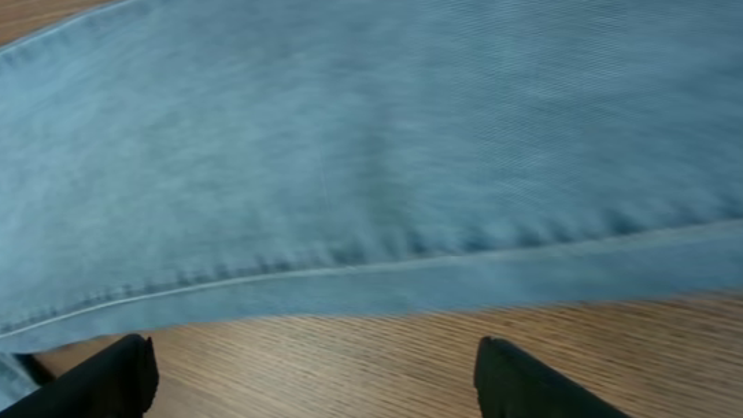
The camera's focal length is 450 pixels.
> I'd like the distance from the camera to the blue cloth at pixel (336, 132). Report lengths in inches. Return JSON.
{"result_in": 7}
